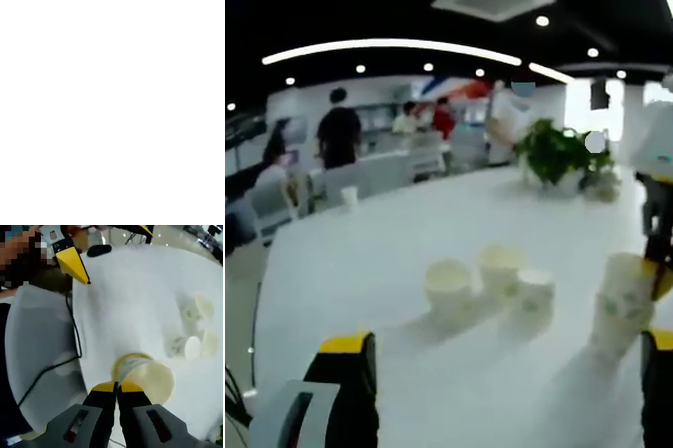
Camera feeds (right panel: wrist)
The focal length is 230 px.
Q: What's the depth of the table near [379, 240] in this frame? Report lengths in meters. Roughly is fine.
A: Approximately 0.62 meters.
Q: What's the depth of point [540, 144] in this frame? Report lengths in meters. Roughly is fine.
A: Approximately 0.79 meters.
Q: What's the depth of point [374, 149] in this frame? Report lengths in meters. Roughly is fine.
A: Approximately 4.64 meters.
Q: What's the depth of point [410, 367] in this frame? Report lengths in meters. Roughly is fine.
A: Approximately 0.26 meters.
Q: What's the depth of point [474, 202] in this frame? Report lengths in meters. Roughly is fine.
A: Approximately 0.83 meters.
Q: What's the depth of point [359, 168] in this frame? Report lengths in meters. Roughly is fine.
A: Approximately 1.05 meters.
